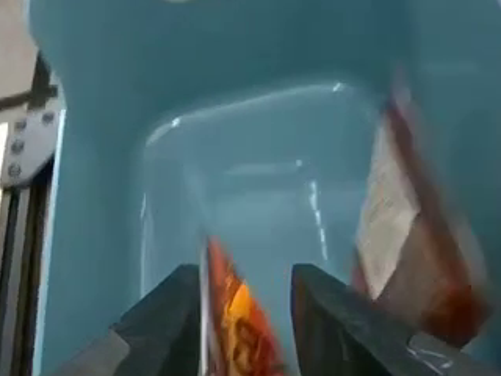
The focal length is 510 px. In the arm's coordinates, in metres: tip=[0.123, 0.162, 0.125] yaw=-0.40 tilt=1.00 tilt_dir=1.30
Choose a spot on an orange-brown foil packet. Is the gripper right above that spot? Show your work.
Orange-brown foil packet: at (240, 364)
Spot straight below the gripper: (262, 333)
Offset right in the image ≈ -0.006 m
Offset up in the image ≈ -0.008 m
Image right, in the arm's axes = (cos(yaw), sin(yaw)) = (cos(-0.40), sin(-0.40)) = (0.921, -0.389)
Image up, in the arm's axes = (-sin(yaw), cos(yaw)) = (0.389, 0.921)
Move = offset right * image right + offset up * image up = -0.006 * (0.921, -0.389) + (-0.008) * (0.389, 0.921) = (-0.009, -0.005) m
Goal = tip + move = (0.123, 0.162) + (-0.009, -0.005) = (0.114, 0.157) m
Length of the move = sqrt((-0.009)^2 + (-0.005)^2) = 0.010 m
Lined up (within 0.02 m)? 0.010 < 0.02, so yes
